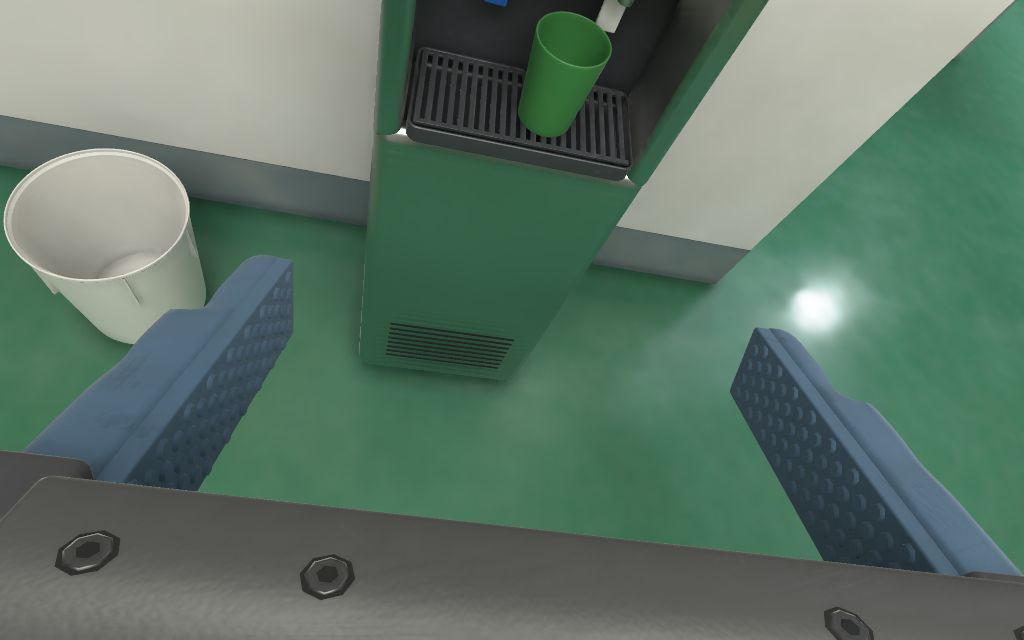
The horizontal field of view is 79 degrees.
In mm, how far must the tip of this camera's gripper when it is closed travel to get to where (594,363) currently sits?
1192

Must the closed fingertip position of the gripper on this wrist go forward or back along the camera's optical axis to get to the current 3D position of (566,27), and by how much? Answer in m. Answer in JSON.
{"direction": "forward", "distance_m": 0.451}

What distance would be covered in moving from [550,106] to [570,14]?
8.6 cm

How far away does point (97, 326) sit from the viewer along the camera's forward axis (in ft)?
3.514

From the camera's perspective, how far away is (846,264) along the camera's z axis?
5.407 ft

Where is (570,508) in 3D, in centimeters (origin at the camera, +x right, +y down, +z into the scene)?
(11.1, 35.6, 117.5)

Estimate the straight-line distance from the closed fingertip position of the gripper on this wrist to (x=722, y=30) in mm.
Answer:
484

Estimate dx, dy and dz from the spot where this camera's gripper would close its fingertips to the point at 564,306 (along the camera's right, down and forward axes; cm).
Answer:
(11.3, -3.2, 122.2)

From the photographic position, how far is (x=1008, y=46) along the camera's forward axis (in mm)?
2398

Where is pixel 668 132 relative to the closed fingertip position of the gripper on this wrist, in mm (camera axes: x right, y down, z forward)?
(156, -193, 480)

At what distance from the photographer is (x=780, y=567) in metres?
0.066

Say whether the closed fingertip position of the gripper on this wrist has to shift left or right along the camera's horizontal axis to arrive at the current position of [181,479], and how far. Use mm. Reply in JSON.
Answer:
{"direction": "left", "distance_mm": 54}

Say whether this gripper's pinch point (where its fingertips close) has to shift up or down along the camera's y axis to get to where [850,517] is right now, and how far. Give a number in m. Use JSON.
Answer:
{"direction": "down", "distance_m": 0.032}

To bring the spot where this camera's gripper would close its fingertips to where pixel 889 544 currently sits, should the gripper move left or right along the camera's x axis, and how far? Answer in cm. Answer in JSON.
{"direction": "right", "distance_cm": 5.6}

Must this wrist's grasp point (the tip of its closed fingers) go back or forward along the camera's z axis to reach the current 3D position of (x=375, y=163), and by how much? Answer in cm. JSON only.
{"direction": "forward", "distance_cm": 53.9}

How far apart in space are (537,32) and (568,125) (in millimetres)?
105

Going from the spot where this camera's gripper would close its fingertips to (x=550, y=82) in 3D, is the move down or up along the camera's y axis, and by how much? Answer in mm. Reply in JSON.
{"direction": "up", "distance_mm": 225}

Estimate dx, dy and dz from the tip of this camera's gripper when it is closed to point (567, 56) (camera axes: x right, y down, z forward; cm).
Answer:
(5.3, -26.9, 47.7)

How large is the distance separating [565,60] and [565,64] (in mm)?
83

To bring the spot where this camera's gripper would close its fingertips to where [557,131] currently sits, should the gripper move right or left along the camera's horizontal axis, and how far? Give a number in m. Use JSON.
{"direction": "right", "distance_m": 0.044}
